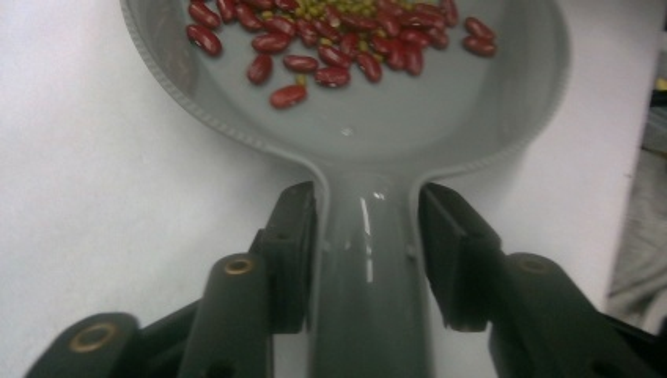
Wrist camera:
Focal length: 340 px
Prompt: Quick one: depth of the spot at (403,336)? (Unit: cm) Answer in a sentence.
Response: The spot at (403,336) has a depth from the camera of 7.6 centimetres.

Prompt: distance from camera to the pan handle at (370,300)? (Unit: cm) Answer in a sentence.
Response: The distance from the camera to the pan handle at (370,300) is 7.9 centimetres.

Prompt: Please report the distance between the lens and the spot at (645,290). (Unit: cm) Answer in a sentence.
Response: The depth of the spot at (645,290) is 24.8 centimetres.

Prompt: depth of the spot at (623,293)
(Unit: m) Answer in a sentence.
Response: The range from the camera to the spot at (623,293) is 0.252 metres.

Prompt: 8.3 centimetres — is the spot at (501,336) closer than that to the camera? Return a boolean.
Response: True

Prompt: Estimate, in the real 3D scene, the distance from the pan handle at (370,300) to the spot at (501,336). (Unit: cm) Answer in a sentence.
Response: The vector from the pan handle at (370,300) to the spot at (501,336) has a length of 2.8 centimetres.

